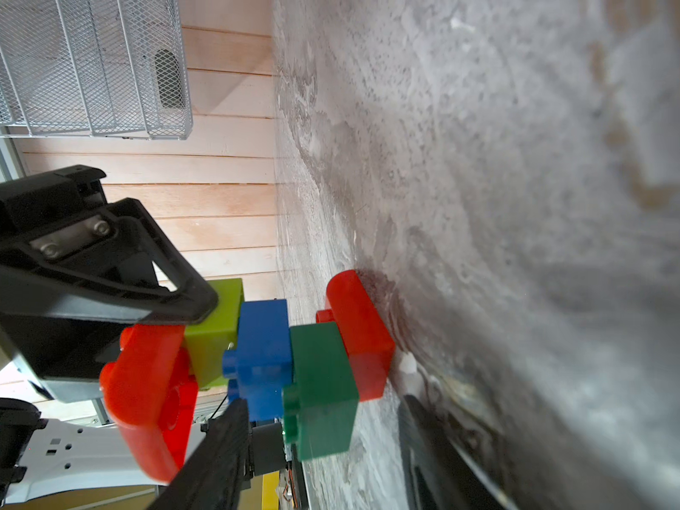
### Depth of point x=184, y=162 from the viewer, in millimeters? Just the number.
511

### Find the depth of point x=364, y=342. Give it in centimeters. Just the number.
10.8

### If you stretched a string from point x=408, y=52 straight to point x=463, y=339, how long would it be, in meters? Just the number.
0.079

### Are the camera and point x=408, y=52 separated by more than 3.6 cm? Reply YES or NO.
YES.

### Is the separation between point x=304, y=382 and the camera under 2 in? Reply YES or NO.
NO.

